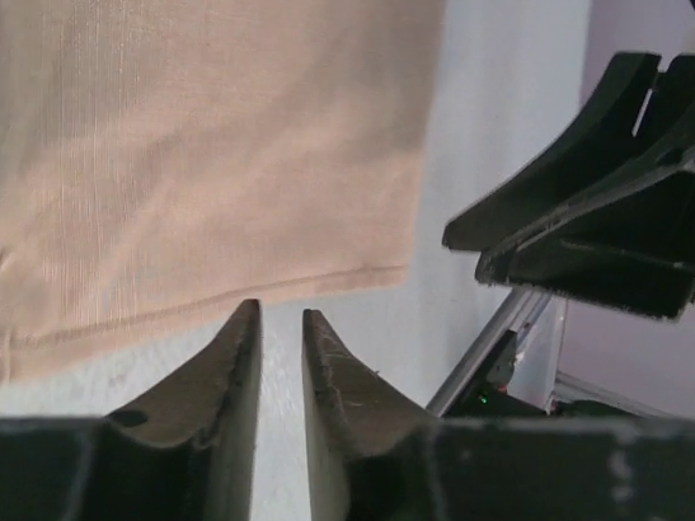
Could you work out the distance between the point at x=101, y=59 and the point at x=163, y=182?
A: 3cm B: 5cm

B

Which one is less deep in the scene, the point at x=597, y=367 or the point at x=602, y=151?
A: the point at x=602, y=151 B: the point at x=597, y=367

A

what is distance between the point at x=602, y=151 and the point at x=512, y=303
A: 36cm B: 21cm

A

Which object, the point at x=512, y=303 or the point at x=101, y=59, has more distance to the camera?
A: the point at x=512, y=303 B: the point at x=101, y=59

A

